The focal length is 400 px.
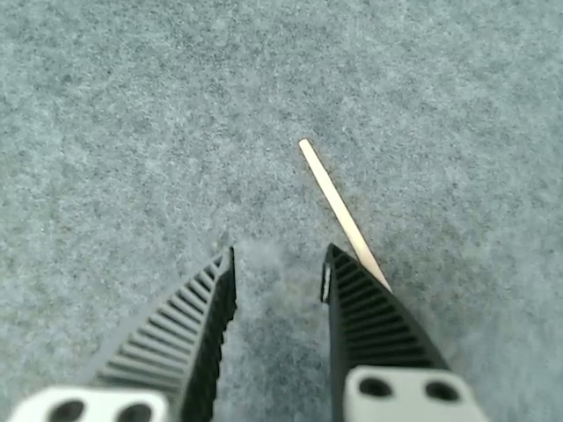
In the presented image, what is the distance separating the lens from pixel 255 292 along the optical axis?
15.7 cm

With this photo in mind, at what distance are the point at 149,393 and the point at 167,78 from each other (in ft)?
0.488

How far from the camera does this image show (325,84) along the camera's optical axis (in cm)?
19.1

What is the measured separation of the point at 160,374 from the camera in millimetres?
81

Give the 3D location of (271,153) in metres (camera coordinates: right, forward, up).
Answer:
(-0.004, 0.176, 0.027)

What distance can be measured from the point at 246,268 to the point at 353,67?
11.3 centimetres

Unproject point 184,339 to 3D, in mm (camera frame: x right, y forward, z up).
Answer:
(-22, 90, -29)

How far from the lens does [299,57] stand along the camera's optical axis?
19.5 cm

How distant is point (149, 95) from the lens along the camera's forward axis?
180mm

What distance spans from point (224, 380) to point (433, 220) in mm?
109

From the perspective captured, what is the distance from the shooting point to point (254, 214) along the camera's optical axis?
0.167 meters

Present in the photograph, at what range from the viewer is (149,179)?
0.549ft

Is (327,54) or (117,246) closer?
(117,246)

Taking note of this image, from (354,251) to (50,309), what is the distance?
0.393ft

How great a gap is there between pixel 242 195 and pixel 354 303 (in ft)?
0.268

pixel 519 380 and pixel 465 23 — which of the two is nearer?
pixel 519 380

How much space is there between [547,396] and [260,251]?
0.127 metres

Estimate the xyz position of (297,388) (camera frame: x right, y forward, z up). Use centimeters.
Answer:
(0.7, 14.9, -6.5)

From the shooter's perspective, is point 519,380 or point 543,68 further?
point 543,68

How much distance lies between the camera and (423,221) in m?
0.174

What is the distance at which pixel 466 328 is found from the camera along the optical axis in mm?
161
